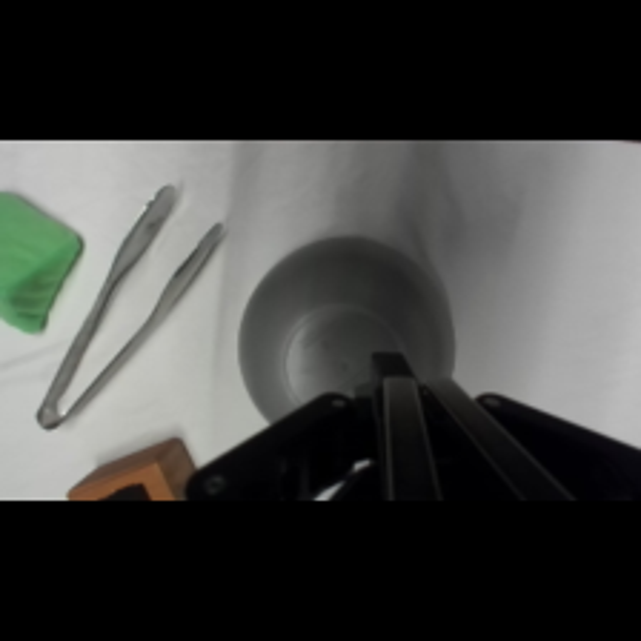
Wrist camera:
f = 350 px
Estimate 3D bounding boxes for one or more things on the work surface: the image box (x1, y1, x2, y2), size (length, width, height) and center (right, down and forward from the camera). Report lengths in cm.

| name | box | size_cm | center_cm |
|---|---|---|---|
| metal tongs | [37, 186, 223, 429] | [23.2, 5.7, 2.1] | [-16.4, 0.4, 28.4] |

